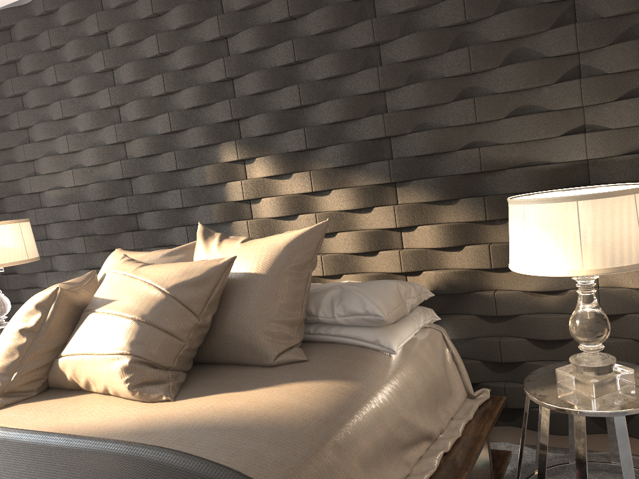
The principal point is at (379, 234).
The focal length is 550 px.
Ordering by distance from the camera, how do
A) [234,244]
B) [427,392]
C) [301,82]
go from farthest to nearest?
[301,82]
[234,244]
[427,392]

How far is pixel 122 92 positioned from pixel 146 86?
16cm

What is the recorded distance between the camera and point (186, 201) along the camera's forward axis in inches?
113

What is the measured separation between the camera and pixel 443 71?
2250 mm

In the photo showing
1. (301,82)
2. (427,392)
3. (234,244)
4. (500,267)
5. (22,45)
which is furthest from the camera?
(22,45)

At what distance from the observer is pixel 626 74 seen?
1.98 metres

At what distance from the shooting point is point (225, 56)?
106 inches

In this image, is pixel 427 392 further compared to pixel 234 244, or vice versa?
pixel 234 244

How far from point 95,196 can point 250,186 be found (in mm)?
1099

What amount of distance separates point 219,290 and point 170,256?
53cm

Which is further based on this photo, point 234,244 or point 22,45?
point 22,45

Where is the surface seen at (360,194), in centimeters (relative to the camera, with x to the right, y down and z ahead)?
(-8, -18, 246)

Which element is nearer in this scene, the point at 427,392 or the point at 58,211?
the point at 427,392

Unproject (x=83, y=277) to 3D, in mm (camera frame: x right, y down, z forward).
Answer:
(-1207, 178, 2234)

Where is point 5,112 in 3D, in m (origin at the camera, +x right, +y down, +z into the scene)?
(-2.31, -0.75, 3.39)

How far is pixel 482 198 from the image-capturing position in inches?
87.8

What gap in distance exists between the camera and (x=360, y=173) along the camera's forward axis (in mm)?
2475

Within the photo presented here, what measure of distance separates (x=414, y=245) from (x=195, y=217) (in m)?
1.25

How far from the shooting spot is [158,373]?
1.71 m

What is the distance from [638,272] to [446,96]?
1003mm

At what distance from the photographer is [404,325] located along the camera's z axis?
2.10 meters

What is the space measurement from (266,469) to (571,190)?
1337mm

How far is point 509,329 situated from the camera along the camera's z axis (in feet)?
7.53
